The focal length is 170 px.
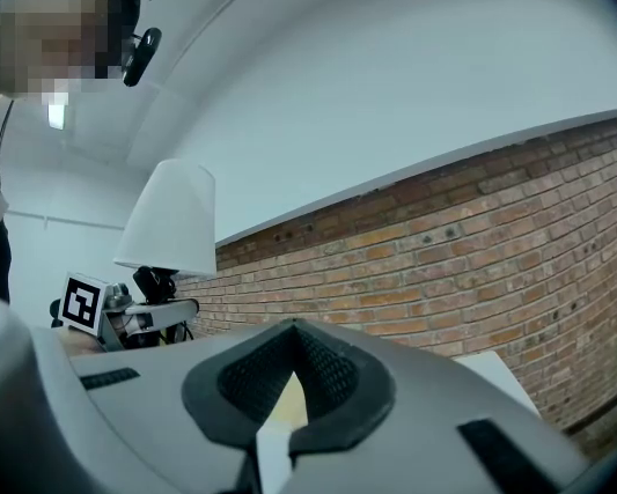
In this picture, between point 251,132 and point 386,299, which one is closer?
point 386,299

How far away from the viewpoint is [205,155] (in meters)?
1.09

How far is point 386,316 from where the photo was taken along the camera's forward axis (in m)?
0.61

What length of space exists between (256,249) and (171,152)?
1856 mm

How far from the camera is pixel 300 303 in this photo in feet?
2.62

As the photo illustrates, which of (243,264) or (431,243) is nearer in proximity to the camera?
(431,243)

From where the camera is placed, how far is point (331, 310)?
722 mm

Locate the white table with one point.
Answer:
(506, 378)

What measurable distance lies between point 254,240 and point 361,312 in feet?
2.23

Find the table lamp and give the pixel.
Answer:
[169, 220]

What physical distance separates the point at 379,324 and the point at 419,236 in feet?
1.18

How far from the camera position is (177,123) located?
59.08 inches

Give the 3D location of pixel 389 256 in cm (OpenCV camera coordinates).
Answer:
(30.3, 3.6, 62.4)

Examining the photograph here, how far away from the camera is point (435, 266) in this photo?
1.775 ft

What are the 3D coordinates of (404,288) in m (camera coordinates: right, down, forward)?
(0.349, 0.154, 0.590)

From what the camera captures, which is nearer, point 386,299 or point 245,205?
point 386,299

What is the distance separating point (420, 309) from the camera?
555 millimetres

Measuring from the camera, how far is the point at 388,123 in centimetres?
50.3

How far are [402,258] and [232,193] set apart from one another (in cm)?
87.7

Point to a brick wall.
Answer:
(487, 279)
